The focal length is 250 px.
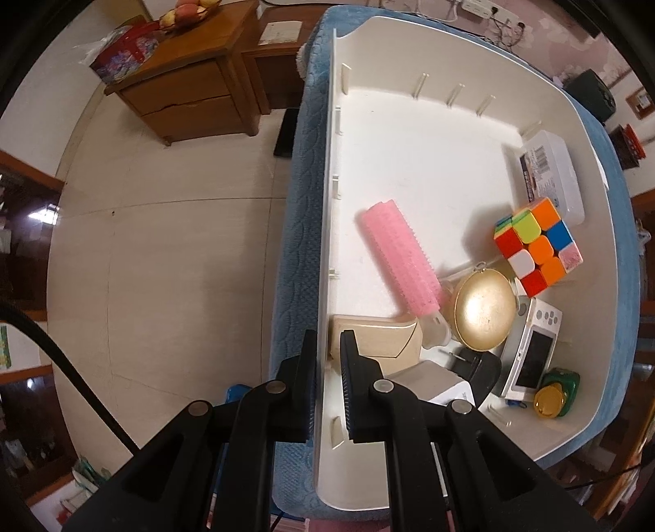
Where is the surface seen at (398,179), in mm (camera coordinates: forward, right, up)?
(188, 57, 77)

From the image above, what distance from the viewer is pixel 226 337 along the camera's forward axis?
814 mm

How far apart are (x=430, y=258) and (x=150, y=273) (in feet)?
3.354

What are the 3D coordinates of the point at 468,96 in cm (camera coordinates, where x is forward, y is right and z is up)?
(17.7, 14.1, 18.0)

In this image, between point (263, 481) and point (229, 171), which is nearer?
point (263, 481)

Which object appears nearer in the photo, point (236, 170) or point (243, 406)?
point (243, 406)

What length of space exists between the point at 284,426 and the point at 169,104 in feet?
3.403

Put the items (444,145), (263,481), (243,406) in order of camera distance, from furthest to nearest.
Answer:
(444,145), (243,406), (263,481)

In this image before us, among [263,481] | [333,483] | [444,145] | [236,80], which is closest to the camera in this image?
[263,481]

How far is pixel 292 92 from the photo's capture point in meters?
0.826

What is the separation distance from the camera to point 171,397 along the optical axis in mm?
781

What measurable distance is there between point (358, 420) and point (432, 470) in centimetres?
2.7

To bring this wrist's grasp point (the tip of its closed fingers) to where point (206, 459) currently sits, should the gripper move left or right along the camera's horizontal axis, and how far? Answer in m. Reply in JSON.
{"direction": "left", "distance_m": 0.032}

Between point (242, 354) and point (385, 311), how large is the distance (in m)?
0.758

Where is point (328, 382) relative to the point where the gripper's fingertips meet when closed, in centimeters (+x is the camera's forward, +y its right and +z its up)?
(3.6, 0.1, -4.1)

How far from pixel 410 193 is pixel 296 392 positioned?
0.171 metres

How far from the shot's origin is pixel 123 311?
31.85 inches

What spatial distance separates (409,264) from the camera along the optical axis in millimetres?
161

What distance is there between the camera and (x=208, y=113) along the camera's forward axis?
0.731m

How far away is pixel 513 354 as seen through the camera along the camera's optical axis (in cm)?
16.1

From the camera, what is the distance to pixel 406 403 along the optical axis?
65mm

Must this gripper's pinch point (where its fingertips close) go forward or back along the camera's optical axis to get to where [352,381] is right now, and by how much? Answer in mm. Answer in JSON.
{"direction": "back", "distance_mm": 53}

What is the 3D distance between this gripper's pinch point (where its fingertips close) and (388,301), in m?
0.069

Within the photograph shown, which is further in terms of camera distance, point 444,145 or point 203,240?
point 203,240

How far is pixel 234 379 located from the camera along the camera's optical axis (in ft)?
2.623

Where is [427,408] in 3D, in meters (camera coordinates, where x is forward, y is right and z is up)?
(0.067, 0.031, -0.043)

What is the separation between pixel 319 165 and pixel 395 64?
0.122 metres
